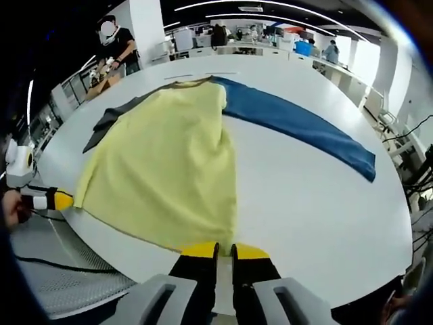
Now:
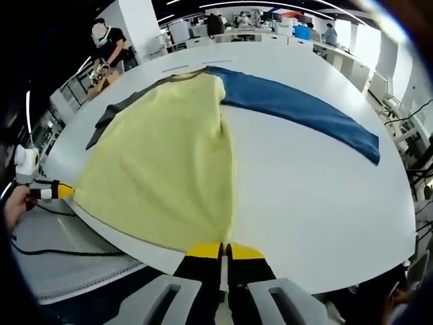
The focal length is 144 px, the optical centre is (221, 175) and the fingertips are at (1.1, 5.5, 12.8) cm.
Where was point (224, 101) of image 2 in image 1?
[225, 111]
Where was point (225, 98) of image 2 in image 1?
[226, 109]
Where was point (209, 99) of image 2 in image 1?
[212, 107]
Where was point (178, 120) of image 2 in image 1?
[180, 127]
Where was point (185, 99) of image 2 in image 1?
[188, 106]
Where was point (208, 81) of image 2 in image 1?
[212, 90]
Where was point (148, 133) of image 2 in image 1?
[150, 139]
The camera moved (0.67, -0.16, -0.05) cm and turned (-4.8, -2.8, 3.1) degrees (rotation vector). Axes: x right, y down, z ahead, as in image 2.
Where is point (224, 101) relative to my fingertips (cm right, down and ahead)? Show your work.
In image 1: (225, 111)
Lens distortion: small
Corrected for the turn = (225, 111) rotated by (4.8, 2.8, -3.1) degrees = (228, 95)
Disparity in y = 95 - 101 = -6 px, too small to triangulate
Depth ≈ 22.1 cm
Right of the camera ≈ 0.5 cm
Down from the camera ≈ -12.6 cm
From the fingertips = (right, down, depth) - fingertips = (0.5, -12.6, 22.1) - (1.1, 5.5, 12.8) = (-0.6, -18.1, 9.3) cm
Between the fingers? no
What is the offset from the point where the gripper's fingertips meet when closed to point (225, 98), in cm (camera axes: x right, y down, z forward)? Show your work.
In image 1: (226, 109)
Lens distortion: small
Corrected for the turn = (226, 109) rotated by (4.8, 2.8, -3.1) degrees = (229, 93)
Disparity in y = 93 - 98 = -5 px, too small to triangulate
Depth ≈ 22.7 cm
Right of the camera ≈ 0.7 cm
Down from the camera ≈ -13.5 cm
From the fingertips = (right, down, depth) - fingertips = (0.7, -13.5, 22.7) - (1.1, 5.5, 12.8) = (-0.4, -19.0, 9.9) cm
Between the fingers? no
